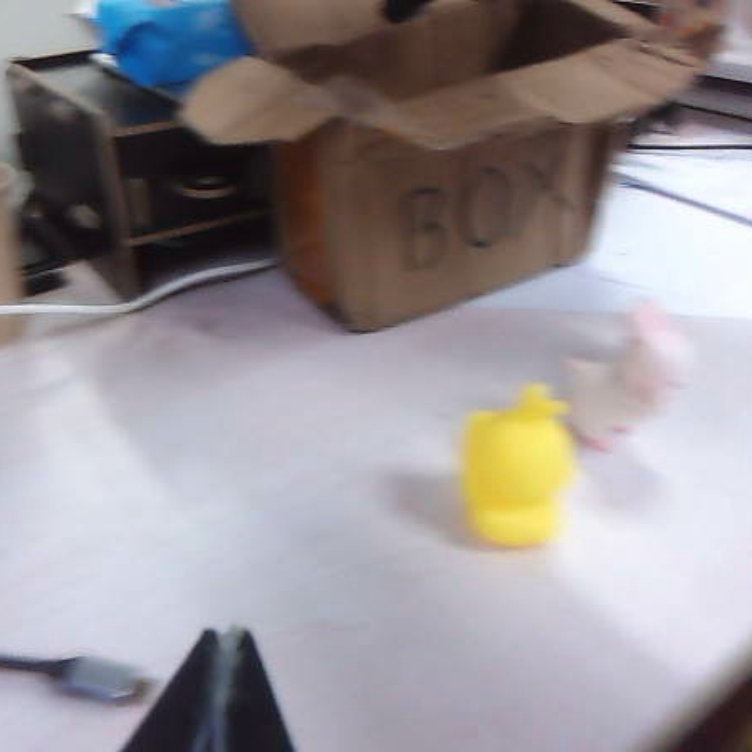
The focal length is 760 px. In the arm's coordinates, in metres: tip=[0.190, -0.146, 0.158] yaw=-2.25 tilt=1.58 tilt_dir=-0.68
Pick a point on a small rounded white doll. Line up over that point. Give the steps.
Small rounded white doll: pixel (613, 395)
Spot straight below the gripper: below the picture
Gap right in the picture ≈ 0.132 m
Gap up in the picture ≈ 0.213 m
Picture right, in the arm's axes = (cos(yaw), sin(yaw)) = (cos(-2.25), sin(-2.25)) = (-0.628, -0.778)
Picture up, in the arm's axes = (-sin(yaw), cos(yaw)) = (0.778, -0.628)
Move = gap right × picture right + gap up × picture up = 0.132 × (-0.628, -0.778) + 0.213 × (0.778, -0.628) = (0.083, -0.236) m
Goal = tip + move = (0.190, -0.146) + (0.083, -0.236) = (0.273, -0.382) m
Length of the move = √(0.083² + (-0.236)²) = 0.250 m
Lined up to begin with (within 0.02 m)? 0.250 ≥ 0.02, so no
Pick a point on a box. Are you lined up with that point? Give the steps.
Box: pixel (445, 140)
Spot straight below the gripper: below the picture
Gap right in the picture ≈ 0.064 m
Gap up in the picture ≈ 0.258 m
Picture right, in the arm's axes = (cos(yaw), sin(yaw)) = (cos(-2.25), sin(-2.25)) = (-0.628, -0.778)
Picture up, in the arm's axes = (-sin(yaw), cos(yaw)) = (0.778, -0.628)
Move = gap right × picture right + gap up × picture up = 0.064 × (-0.628, -0.778) + 0.258 × (0.778, -0.628) = (0.161, -0.212) m
Goal = tip + move = (0.190, -0.146) + (0.161, -0.212) = (0.351, -0.358) m
Length of the move = √(0.161² + (-0.212)²) = 0.266 m
Lined up (within 0.02 m)? 0.266 ≥ 0.02, so no
